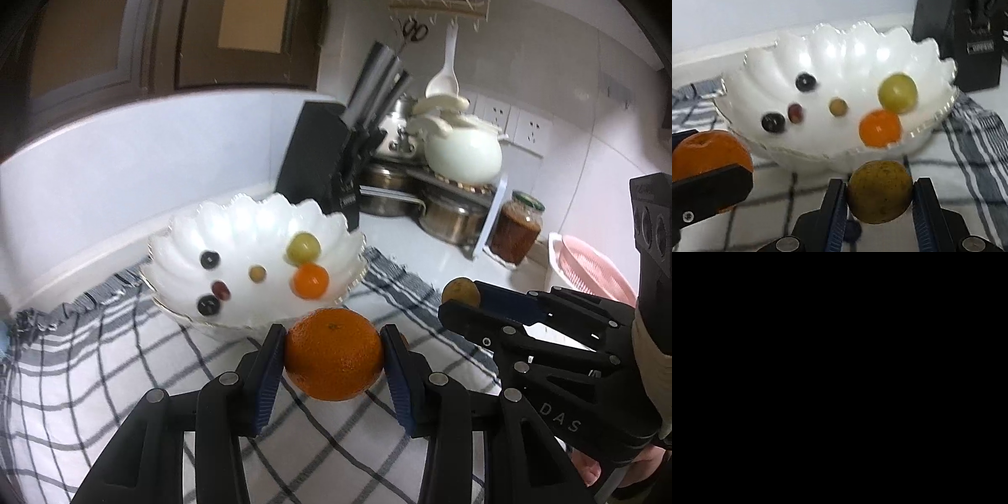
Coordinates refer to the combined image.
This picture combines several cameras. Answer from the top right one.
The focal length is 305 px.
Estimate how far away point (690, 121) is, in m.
0.383
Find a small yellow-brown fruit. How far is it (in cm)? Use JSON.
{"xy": [880, 191], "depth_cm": 11.2}
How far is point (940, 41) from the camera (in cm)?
39.9
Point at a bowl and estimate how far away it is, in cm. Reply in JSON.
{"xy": [825, 51], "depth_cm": 45.3}
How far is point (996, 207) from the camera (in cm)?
26.3
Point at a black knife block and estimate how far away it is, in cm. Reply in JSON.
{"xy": [967, 11], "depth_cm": 36.2}
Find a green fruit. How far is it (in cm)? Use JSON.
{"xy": [897, 91], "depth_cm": 34.8}
